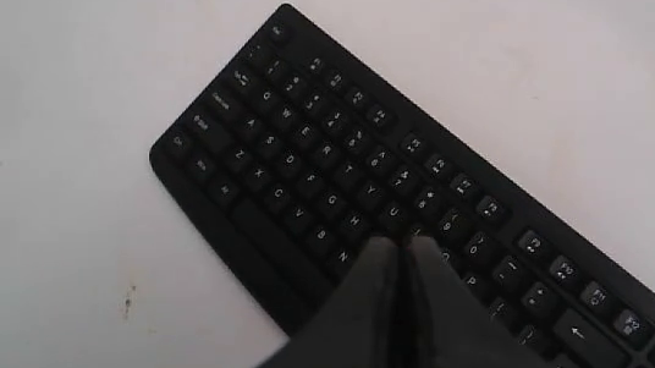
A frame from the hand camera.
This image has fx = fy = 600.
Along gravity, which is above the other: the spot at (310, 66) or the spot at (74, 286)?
The spot at (310, 66)
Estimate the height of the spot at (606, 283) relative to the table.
2.3 cm
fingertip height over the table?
21.6 cm
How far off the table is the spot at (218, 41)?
0.0 cm
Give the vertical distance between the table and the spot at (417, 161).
2.1 cm
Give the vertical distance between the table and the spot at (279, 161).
2.0 cm
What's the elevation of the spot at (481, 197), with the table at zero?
2.2 cm
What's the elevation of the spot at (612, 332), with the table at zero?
2.3 cm
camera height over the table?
33.7 cm
